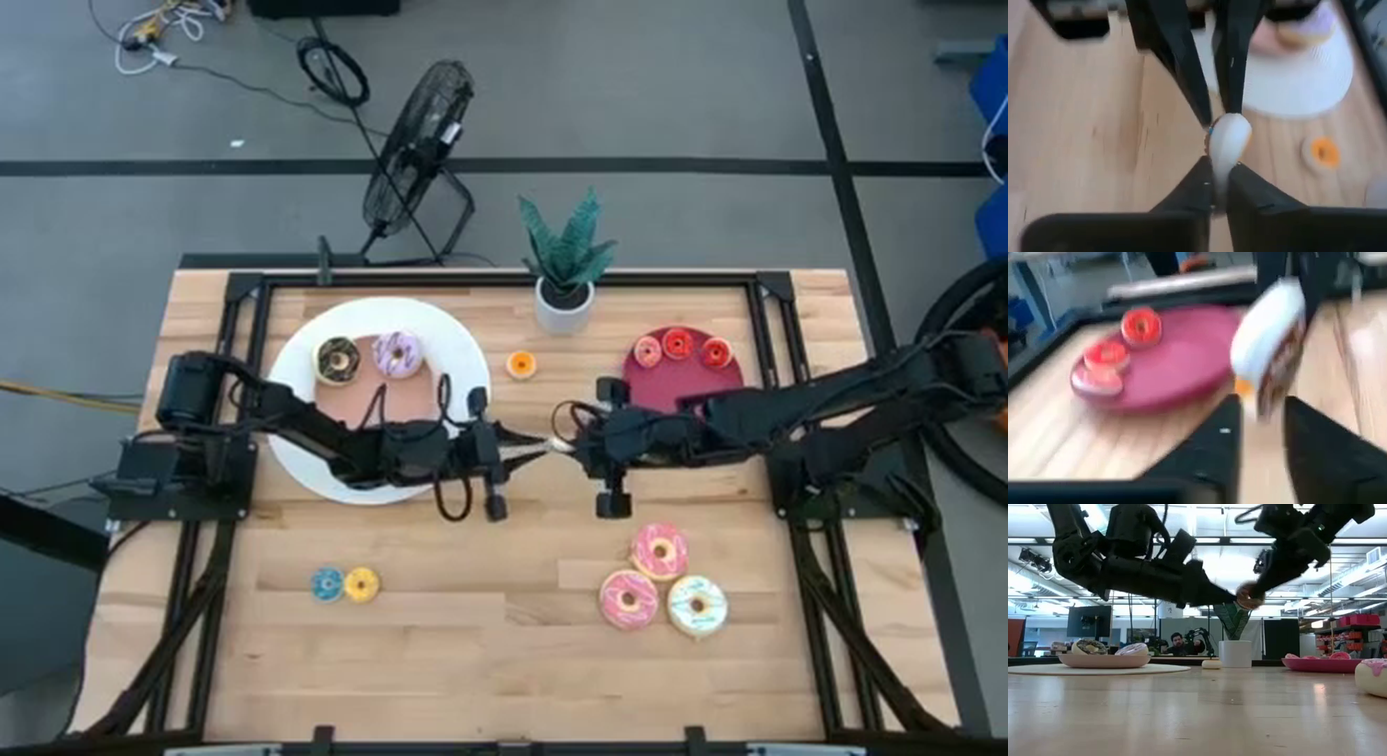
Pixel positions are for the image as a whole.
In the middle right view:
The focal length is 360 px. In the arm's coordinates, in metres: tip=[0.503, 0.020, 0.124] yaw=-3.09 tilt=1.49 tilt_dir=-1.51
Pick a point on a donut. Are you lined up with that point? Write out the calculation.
Donut: at (1269, 361)
Spot straight below the gripper: (1264, 415)
Offset right in the picture ≈ 0.003 m
Offset up in the picture ≈ 0.006 m
Picture right, in the arm's axes = (cos(yaw), sin(yaw)) = (cos(-3.09), sin(-3.09)) = (-0.999, -0.052)
Picture up, in the arm's axes = (-sin(yaw), cos(yaw)) = (0.052, -0.999)
Move = offset right × picture right + offset up × picture up = 0.003 × (-0.999, -0.052) + 0.006 × (0.052, -0.999) = (-0.003, -0.006) m
New position = tip + move = (0.503, 0.020) + (-0.003, -0.006) = (0.500, 0.014) m
Length of the move = √((-0.003)² + (-0.006)²) = 0.007 m
Lined up (within 0.02 m)? 0.007 < 0.02, so yes
